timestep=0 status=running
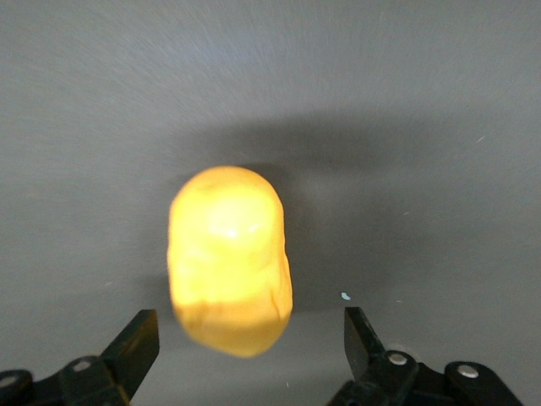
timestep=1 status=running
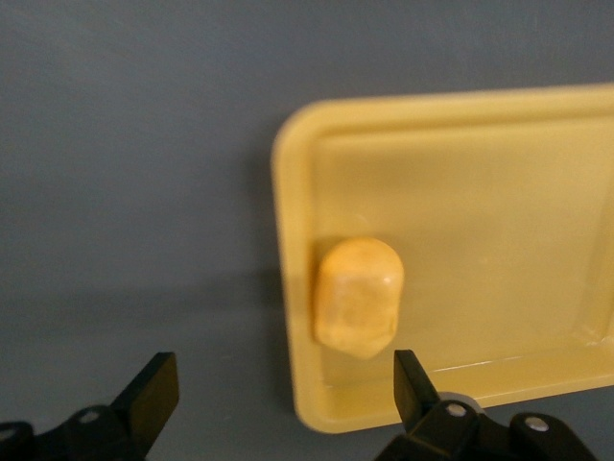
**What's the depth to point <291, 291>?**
Approx. 0.260 m

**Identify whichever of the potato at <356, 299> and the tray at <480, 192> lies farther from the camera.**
The tray

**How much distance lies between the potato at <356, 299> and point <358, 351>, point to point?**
Approx. 0.043 m

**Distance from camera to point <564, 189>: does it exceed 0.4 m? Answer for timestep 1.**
No

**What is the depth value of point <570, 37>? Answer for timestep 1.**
Approx. 0.252 m

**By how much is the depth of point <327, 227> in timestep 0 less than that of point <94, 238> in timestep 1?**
0.068 m

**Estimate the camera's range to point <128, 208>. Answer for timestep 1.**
Approx. 0.246 m

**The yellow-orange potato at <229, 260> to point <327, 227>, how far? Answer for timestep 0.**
Approx. 0.068 m

